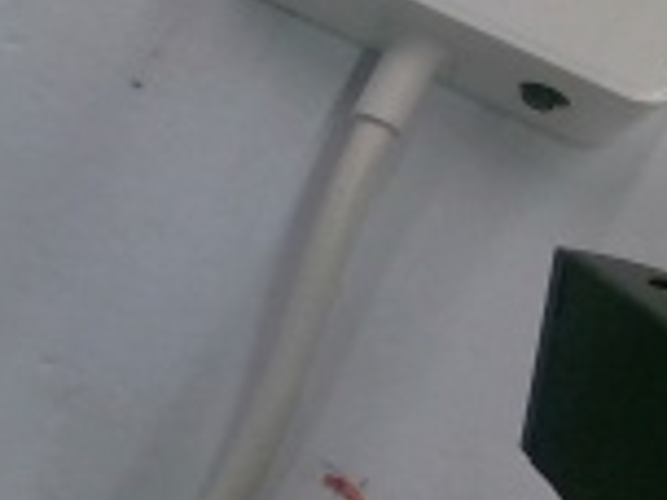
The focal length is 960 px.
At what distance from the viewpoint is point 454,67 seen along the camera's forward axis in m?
0.190

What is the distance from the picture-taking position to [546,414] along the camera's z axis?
12.5 centimetres

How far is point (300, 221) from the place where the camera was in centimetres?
19.5

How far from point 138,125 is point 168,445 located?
65 mm

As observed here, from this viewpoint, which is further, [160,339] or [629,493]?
[160,339]

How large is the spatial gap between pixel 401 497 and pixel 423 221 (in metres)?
0.054

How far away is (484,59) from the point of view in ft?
0.597

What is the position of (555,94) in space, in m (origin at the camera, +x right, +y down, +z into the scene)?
(0.037, -0.027, 0.183)

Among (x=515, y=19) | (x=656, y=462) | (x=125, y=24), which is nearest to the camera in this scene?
(x=656, y=462)

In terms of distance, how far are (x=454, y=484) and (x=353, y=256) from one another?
1.89 inches

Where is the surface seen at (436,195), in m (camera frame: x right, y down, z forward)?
(0.019, -0.011, 0.199)

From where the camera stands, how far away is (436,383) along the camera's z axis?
19.4cm

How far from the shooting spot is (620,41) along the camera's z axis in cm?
17.6

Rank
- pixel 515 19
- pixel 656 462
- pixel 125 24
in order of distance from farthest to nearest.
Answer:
pixel 125 24 > pixel 515 19 > pixel 656 462

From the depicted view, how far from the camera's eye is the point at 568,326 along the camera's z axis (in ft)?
0.388

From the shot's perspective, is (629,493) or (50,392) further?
(50,392)

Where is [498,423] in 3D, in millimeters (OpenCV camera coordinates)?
(30, 34, 195)

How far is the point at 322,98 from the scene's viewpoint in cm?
19.9

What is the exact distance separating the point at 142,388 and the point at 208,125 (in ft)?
0.181

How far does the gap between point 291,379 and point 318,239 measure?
0.027m

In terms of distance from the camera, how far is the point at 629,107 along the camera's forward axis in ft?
0.584

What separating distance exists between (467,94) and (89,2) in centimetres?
7.8

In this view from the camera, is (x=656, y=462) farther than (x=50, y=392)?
No
